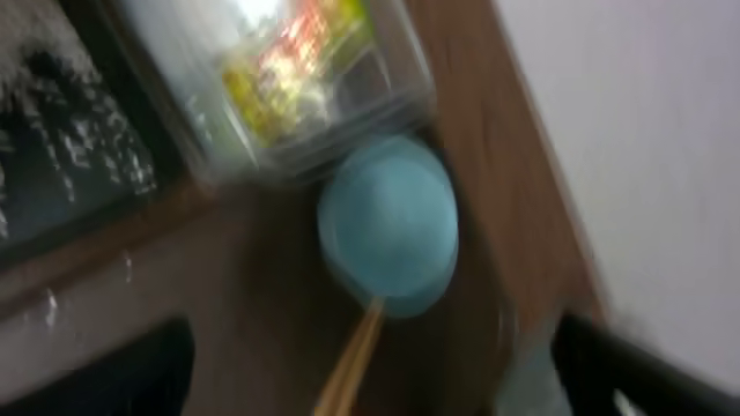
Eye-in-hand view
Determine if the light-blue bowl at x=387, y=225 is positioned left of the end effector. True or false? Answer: false
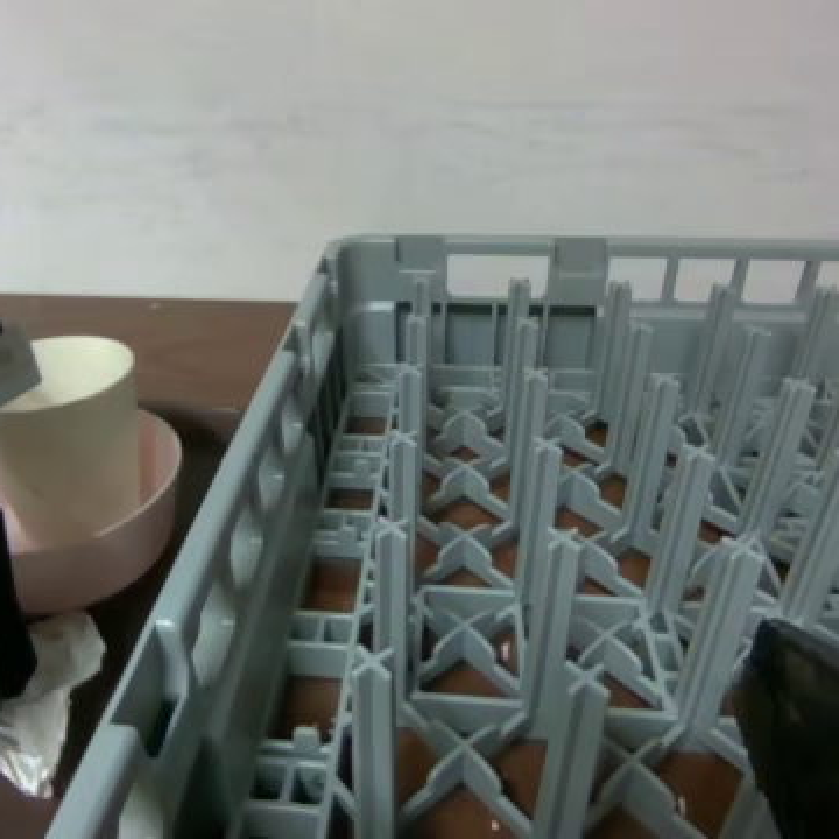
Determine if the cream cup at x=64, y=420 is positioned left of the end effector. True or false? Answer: true
